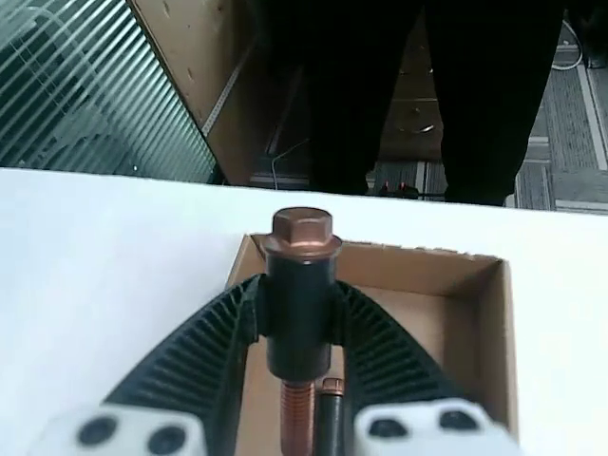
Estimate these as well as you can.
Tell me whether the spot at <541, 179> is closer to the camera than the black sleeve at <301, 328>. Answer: No
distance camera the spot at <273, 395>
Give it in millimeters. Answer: Estimated at 259 millimeters.
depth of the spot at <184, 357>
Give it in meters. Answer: Its depth is about 0.096 meters.
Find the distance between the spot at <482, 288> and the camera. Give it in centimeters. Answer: The depth is 25.8 centimeters.
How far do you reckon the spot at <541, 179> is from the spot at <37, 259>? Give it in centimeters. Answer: ~117.3 centimeters
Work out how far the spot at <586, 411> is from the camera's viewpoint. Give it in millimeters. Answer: About 227 millimeters.
